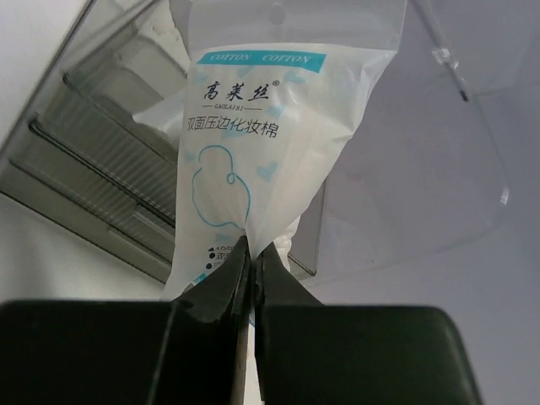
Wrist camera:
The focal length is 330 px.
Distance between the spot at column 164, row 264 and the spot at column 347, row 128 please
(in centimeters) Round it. It comes to 29 cm.
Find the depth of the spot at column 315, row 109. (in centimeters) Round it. I'd estimate 14 cm.
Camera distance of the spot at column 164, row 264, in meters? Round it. About 0.37 m from the camera.
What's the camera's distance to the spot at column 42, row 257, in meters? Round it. Roughly 0.28 m.
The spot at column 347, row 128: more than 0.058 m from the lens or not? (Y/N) Y
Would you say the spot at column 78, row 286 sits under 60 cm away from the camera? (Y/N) Y
